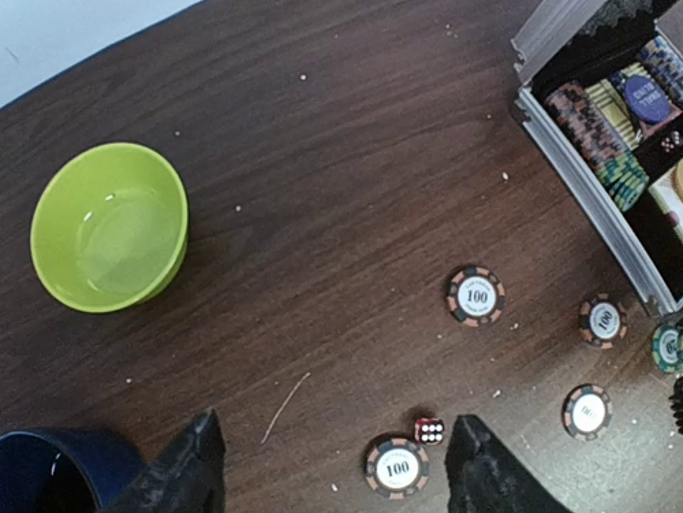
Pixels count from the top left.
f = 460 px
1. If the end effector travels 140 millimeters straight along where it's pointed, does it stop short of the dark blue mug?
no
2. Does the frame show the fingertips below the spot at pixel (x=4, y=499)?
No.
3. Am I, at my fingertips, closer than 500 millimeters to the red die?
yes
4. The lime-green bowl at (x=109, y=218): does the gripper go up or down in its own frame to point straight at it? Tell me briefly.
Move the gripper down.
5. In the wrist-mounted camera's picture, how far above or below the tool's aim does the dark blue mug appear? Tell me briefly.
158 millimeters down in the wrist view.
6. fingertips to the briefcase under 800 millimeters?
yes
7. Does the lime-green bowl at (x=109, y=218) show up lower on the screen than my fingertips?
No.
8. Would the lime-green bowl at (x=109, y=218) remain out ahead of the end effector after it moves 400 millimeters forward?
no
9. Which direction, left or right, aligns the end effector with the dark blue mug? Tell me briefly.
I'm going with left.
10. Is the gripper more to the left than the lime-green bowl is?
no
